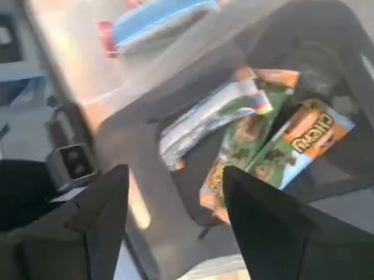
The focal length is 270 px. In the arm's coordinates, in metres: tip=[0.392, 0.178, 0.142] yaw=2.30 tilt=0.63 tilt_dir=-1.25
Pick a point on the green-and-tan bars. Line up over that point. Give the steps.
Green-and-tan bars: at (276, 149)
Going straight down, the gripper lands at: (252, 139)
Gap right in the picture: about 0.019 m
Gap up in the picture: about -0.006 m
Picture right, in the arm's axes = (cos(yaw), sin(yaw)) = (cos(2.30), sin(2.30)) = (-0.666, 0.746)
Picture up, in the arm's axes = (-sin(yaw), cos(yaw)) = (-0.746, -0.666)
Move = gap right * picture right + gap up * picture up = 0.019 * (-0.666, 0.746) + (-0.006) * (-0.746, -0.666) = (-0.008, 0.018) m
Target = tip + move = (0.392, 0.178) + (-0.008, 0.018) = (0.384, 0.196) m
Distance to move = sqrt((-0.008)^2 + 0.018^2) = 0.01970 m
Lined up already (within 0.02 m)? 0.01970 < 0.02, so yes
